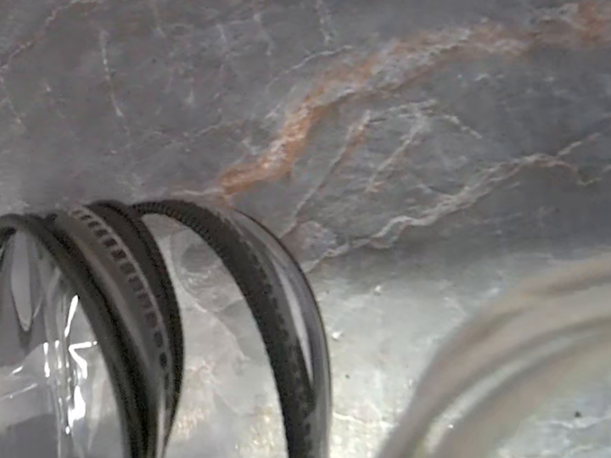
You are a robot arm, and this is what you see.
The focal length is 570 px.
The surface at column 528, row 293 lies at roughly 17.8 centimetres from the camera.
In this image, the depth of the surface at column 249, row 188 is roughly 15.9 centimetres.
The estimated depth of the surface at column 285, row 245 from the camera is 16.3 centimetres.
Judging by eye, the surface at column 412, row 271 is 17.1 centimetres from the camera.
The surface at column 438, row 220 is at a depth of 17.0 centimetres.
The depth of the surface at column 36, row 24 is 13.9 centimetres.
